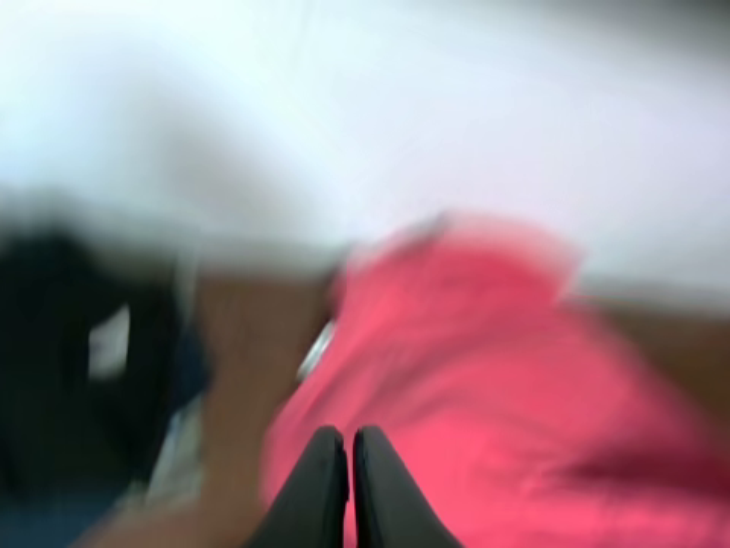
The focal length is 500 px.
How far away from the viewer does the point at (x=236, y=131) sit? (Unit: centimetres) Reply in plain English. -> The depth at the point at (x=236, y=131) is 40.7 centimetres.
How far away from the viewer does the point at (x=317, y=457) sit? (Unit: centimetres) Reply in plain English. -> The depth at the point at (x=317, y=457) is 7.8 centimetres.
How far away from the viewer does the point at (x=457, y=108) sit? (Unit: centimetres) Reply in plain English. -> The depth at the point at (x=457, y=108) is 40.9 centimetres.
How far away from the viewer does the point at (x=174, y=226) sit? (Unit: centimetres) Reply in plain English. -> The depth at the point at (x=174, y=226) is 51.2 centimetres.
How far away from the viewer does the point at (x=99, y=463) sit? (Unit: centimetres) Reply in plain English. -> The depth at the point at (x=99, y=463) is 35.4 centimetres.
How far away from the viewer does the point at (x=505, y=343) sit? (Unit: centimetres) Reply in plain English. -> The depth at the point at (x=505, y=343) is 54.6 centimetres.
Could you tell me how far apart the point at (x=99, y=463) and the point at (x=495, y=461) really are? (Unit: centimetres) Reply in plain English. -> The distance separating the point at (x=99, y=463) and the point at (x=495, y=461) is roughly 33.7 centimetres.
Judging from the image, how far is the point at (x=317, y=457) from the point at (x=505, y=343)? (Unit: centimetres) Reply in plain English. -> A string stretched from the point at (x=317, y=457) to the point at (x=505, y=343) would measure 49.8 centimetres.
